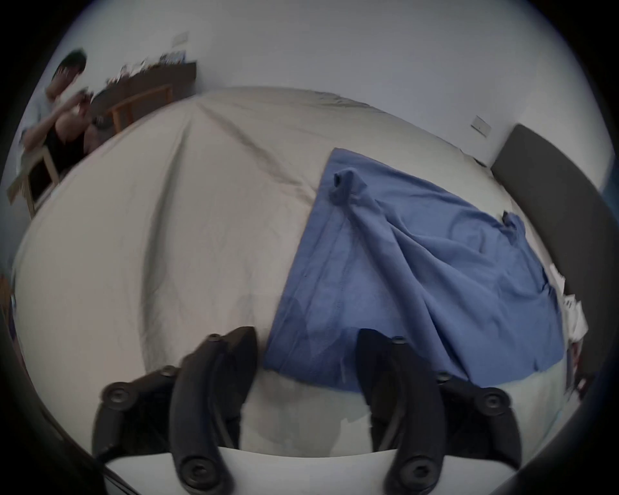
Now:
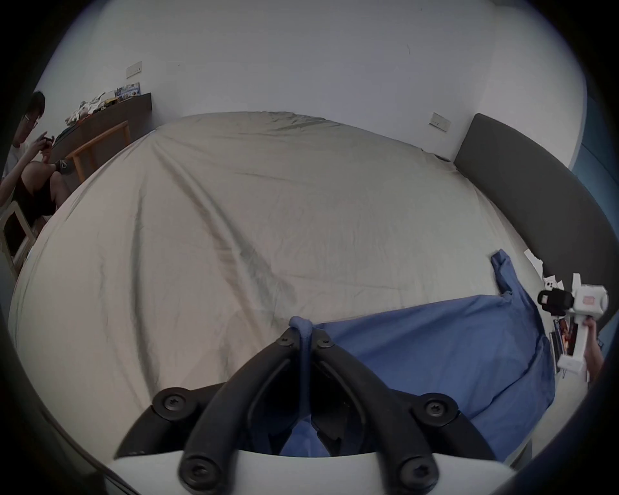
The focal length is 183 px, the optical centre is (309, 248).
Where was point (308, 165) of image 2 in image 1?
[355, 133]
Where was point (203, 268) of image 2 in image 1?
[249, 185]
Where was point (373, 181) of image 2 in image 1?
[417, 158]
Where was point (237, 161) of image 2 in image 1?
[286, 119]
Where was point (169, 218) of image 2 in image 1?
[217, 148]
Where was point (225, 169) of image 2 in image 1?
[275, 123]
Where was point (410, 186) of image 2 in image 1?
[450, 172]
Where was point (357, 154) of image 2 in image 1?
[400, 136]
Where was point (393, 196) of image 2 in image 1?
[435, 175]
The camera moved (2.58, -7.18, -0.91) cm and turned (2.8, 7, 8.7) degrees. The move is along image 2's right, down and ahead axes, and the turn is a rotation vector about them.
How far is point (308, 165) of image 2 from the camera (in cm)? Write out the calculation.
Same point in image 1: (355, 133)
Lens distortion: too large to triangulate
Depth ≈ 41.4 cm
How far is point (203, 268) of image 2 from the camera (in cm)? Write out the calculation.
Same point in image 1: (249, 185)
Lens distortion: too large to triangulate
Depth ≈ 19.2 cm
